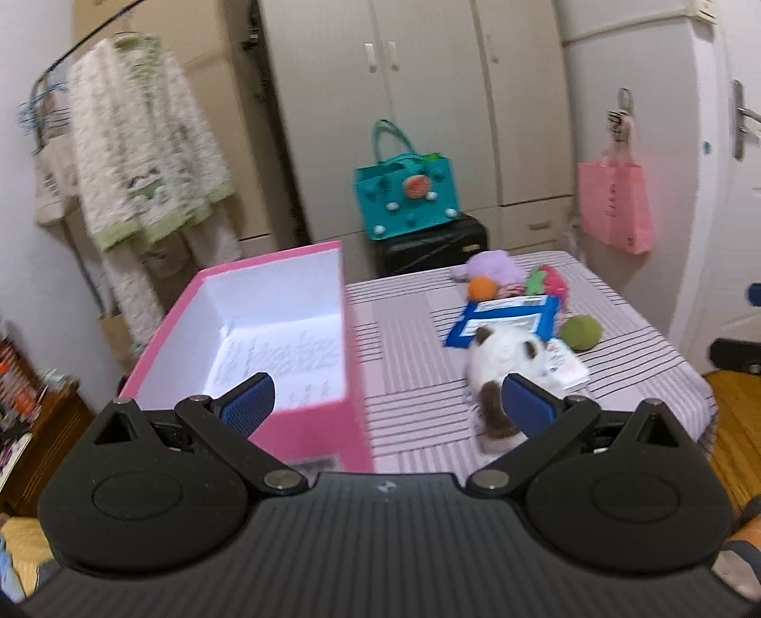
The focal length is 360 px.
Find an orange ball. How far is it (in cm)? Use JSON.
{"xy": [482, 288], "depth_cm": 44.7}
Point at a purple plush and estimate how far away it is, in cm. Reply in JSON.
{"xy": [495, 265], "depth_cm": 49.4}
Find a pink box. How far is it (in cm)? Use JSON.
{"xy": [278, 314], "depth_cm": 48.7}
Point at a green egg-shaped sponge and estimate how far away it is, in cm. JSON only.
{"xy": [582, 331], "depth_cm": 34.5}
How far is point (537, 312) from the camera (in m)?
0.360
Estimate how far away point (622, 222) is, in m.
0.884
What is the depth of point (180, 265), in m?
1.270
